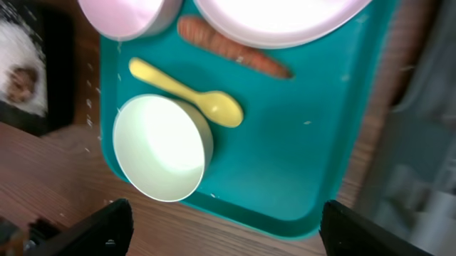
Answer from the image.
- Which direction and how far sideways to align the fingertips with the spoon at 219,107? Reply in plain English.
- The arm's lateral step to align the jaws with the spoon is 0.8cm left.
- Distance and direction, both horizontal and vertical, from the gripper's aim to the bowl at 125,20? Reply in plain English.
- The horizontal and vertical correction to target the bowl at 125,20 is 11.9cm left and 7.3cm up.
- Give the along-axis distance from the fingertip plane to the spoon. Reply in plain English.
- Along the gripper's pointing direction, the spoon lies ahead of the fingertips by 16.3cm.
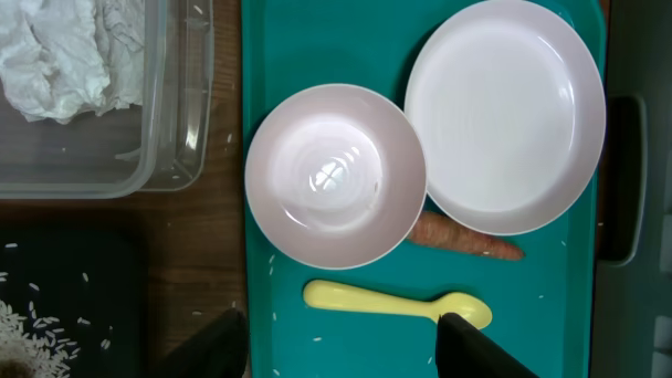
- Which direction and how far sideways to align the fingertips with the teal tray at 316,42? Reply in plain English.
- The arm's lateral step to align the jaws with the teal tray is 2.0cm left.
- Give the along-axis distance from the fingertip plane to the teal tray. Reply in plain English.
- Along the gripper's pointing direction, the teal tray lies ahead of the fingertips by 22.2cm.
